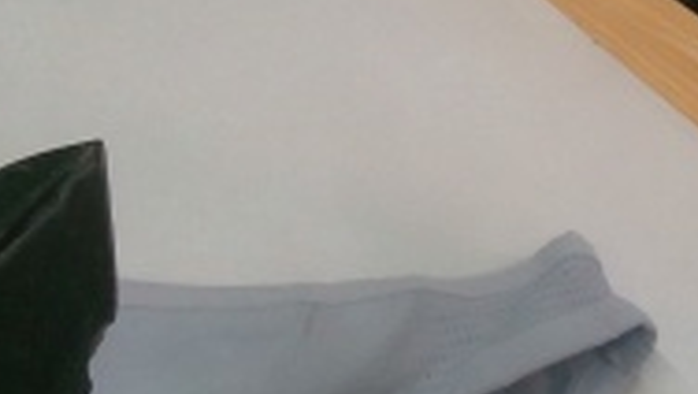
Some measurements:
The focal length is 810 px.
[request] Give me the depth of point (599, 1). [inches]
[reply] The camera is 18.6 inches from point (599, 1).
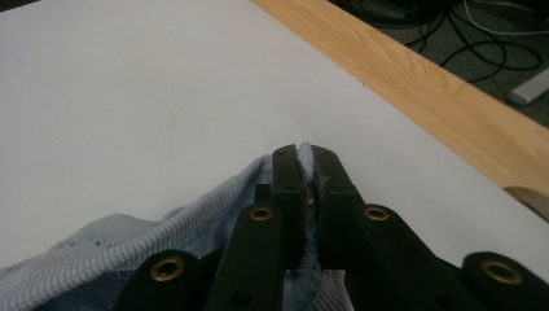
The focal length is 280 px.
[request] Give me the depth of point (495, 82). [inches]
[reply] The camera is 44.6 inches from point (495, 82).
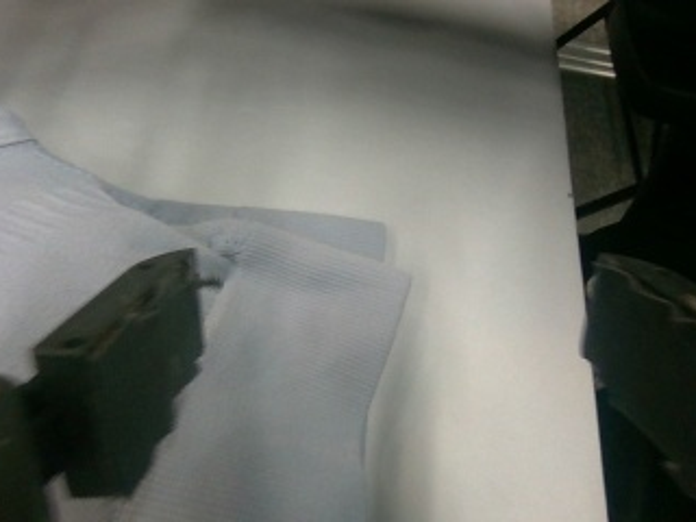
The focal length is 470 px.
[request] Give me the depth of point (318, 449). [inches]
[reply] The camera is 5.8 inches from point (318, 449).
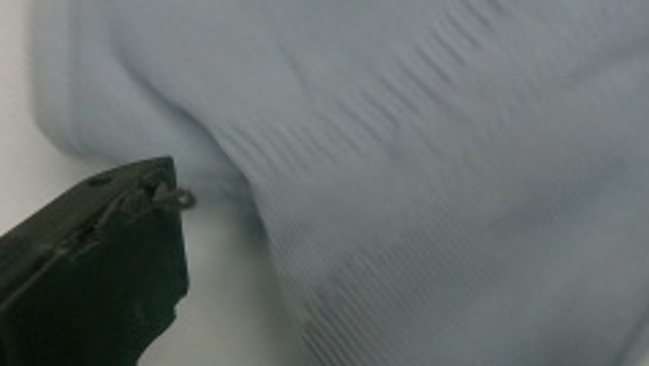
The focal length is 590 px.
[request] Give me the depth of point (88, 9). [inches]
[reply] The camera is 6.0 inches from point (88, 9).
